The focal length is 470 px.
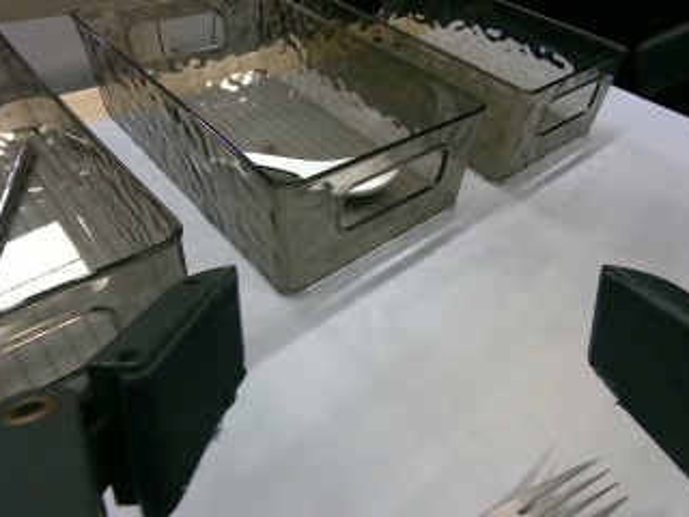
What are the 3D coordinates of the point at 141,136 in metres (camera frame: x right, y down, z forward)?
(-0.143, -0.086, 0.342)

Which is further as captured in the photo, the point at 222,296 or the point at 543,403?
the point at 543,403

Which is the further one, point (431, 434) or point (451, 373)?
point (451, 373)

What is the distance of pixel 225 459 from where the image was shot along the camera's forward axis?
200mm

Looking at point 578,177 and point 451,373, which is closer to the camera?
point 451,373

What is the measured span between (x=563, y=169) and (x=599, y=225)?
2.81 inches

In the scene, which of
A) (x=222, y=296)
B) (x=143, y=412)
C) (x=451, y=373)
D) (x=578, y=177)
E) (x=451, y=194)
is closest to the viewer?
(x=143, y=412)

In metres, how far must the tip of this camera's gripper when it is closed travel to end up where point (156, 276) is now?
0.117

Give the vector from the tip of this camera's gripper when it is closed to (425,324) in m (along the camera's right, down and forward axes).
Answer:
(0.026, 0.029, 0.143)

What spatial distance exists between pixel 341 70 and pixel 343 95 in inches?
0.79

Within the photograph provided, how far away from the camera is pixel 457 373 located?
0.768ft

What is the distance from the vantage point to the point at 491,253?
0.298 m

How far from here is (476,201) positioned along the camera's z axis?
0.336 metres

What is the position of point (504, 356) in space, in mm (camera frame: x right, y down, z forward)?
(85, 52, 242)

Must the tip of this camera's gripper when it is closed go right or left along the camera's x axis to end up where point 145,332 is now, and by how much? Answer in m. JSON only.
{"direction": "left", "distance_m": 0.048}

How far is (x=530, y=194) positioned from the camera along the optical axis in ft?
1.137

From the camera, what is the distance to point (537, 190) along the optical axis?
13.78 inches

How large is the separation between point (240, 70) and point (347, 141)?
0.145 meters

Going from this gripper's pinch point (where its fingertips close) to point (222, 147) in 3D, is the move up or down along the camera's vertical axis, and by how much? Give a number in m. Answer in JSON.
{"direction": "up", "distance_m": 0.062}

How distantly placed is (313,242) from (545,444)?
149 millimetres

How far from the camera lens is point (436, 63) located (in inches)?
13.48

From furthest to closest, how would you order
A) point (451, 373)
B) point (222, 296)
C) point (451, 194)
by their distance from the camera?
point (451, 194)
point (451, 373)
point (222, 296)

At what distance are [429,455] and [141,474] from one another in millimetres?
162

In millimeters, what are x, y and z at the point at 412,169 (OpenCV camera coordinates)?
(52, -68, 353)

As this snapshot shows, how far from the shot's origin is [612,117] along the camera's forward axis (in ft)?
1.480

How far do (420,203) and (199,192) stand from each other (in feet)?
0.454

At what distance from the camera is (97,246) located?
280mm
